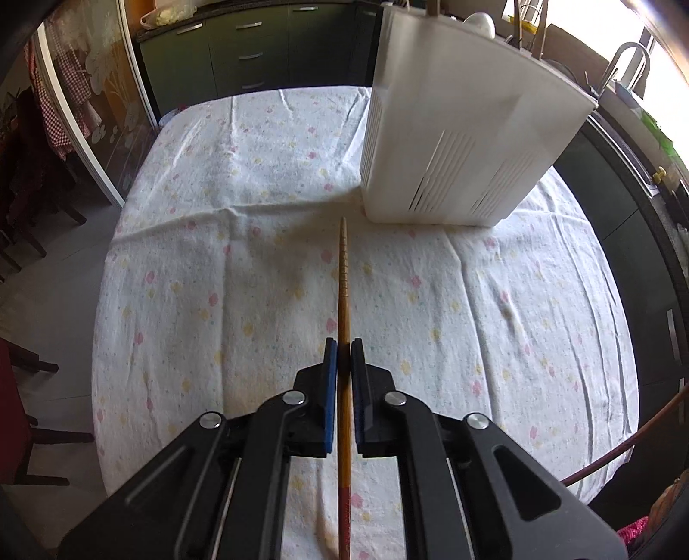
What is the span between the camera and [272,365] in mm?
155

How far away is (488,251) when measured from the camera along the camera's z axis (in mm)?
203

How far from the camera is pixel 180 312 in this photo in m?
0.162

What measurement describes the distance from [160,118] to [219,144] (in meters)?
1.647

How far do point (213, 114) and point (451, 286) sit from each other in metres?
0.348

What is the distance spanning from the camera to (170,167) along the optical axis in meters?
0.221

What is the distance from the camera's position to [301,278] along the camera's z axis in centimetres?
18.0

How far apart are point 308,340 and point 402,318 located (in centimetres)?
6.4

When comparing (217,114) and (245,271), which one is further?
(217,114)

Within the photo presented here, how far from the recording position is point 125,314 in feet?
0.508

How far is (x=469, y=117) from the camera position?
0.361 feet

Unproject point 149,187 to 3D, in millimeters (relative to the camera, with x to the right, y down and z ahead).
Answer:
(-200, -98, 208)

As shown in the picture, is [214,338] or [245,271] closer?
[214,338]

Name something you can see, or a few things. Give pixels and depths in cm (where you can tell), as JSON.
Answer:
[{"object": "white flowered cloth", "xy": [474, 302], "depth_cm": 18.3}, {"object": "light wooden chopstick", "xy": [343, 280]}, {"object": "white utensil holder", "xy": [465, 142], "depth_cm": 12.7}]

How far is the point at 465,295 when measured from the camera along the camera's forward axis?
186 millimetres

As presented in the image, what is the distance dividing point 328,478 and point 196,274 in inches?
6.52

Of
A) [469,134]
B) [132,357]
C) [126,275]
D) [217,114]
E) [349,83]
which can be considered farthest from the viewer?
[349,83]

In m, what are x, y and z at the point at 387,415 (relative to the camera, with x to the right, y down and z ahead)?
(0.014, 0.042, 0.075)
